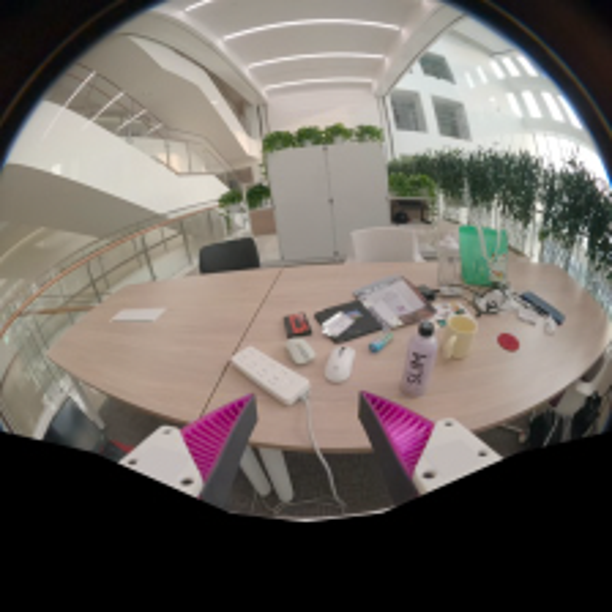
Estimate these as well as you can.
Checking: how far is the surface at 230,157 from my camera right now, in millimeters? about 5874 millimeters
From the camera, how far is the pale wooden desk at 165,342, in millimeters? about 766 millimeters
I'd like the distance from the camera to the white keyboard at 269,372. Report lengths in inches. about 22.0 inches
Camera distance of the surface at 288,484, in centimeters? about 97.7 centimeters
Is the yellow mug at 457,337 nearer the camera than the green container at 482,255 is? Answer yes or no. yes
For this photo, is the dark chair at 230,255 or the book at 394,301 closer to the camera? the book
